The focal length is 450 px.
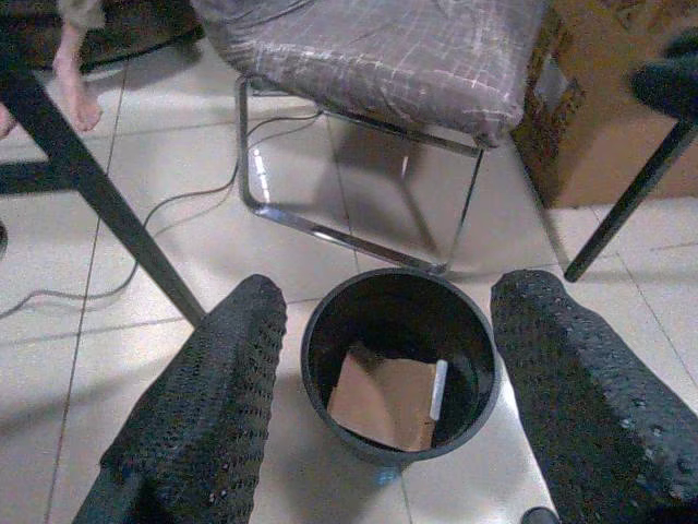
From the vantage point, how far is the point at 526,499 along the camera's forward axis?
2.306 feet

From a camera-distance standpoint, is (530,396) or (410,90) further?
(410,90)

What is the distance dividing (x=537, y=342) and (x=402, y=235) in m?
0.887

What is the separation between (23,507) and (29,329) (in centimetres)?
31.3

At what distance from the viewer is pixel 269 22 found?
2.130ft

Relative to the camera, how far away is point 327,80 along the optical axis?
24.28 inches

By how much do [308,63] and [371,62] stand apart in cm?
8.9

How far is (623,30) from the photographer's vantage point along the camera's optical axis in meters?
0.713

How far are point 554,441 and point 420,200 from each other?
3.166ft

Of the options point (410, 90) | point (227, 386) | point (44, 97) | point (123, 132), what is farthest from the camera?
point (123, 132)

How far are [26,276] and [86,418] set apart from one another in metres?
0.345

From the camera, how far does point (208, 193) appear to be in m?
1.011

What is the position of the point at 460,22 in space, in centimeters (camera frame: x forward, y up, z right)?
(64.4, 34.8, 15.8)

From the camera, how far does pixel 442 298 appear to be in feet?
2.069

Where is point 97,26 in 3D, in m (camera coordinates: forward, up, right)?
(1.058, 0.562, -0.608)

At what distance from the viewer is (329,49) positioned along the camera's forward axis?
24.07 inches

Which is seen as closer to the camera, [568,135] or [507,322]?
[507,322]

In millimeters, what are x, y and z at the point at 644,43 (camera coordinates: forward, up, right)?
(675, 334, 446)

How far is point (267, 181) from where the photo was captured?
1031 mm

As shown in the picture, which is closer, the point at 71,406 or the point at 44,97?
the point at 44,97

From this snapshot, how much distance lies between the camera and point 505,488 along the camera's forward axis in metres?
0.712

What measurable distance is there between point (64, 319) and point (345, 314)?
0.581 metres

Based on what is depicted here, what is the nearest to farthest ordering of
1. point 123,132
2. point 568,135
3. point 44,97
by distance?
point 44,97
point 568,135
point 123,132
